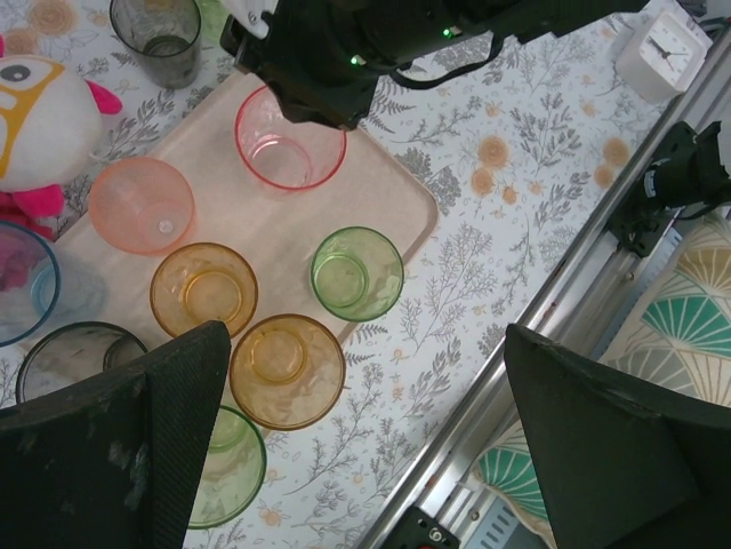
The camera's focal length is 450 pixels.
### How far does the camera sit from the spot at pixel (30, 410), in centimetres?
7.5 cm

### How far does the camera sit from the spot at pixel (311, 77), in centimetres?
26.7 cm

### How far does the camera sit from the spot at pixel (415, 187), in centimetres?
50.5 cm

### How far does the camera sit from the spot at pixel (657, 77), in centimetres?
56.6 cm

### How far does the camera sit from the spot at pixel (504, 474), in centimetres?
39.9 cm

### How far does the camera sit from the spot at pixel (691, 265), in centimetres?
47.9 cm

